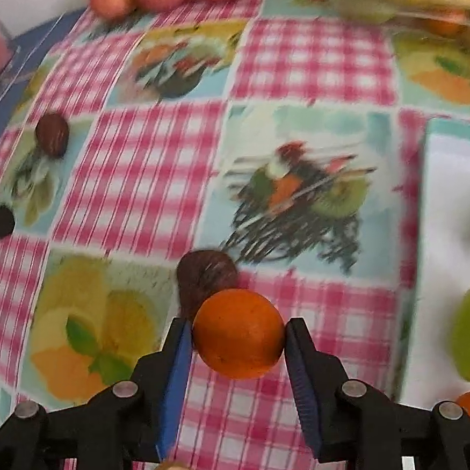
If the orange near column 237, row 330 gets picked up only if it is not farther from the camera than the dark wrinkled fruit near column 204, row 272, does the orange near column 237, row 330 get picked up? Answer in JSON.
Answer: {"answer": "yes"}
A rangefinder aimed at the orange near column 237, row 330 accidentally measured the dark wrinkled fruit near column 204, row 272 instead. Is the resulting reading for the orange near column 237, row 330 too high or too low? Answer in JSON.
Answer: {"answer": "too high"}
